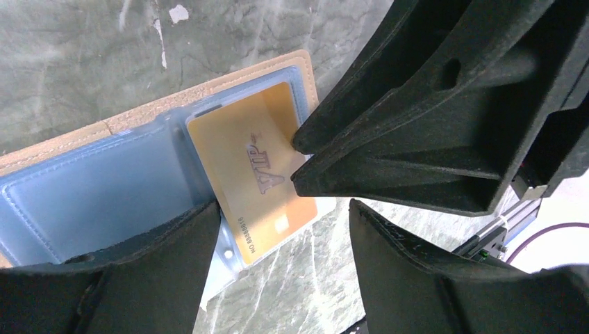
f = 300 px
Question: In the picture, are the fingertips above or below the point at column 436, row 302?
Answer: above

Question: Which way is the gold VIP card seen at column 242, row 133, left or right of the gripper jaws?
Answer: left

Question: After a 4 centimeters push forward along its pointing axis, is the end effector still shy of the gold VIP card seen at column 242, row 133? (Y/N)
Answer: N

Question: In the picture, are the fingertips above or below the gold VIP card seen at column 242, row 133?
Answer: below

